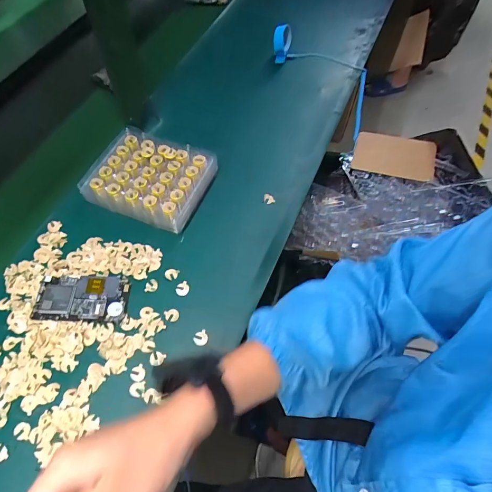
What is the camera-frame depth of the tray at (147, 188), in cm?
52.6
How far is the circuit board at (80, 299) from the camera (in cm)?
44.9
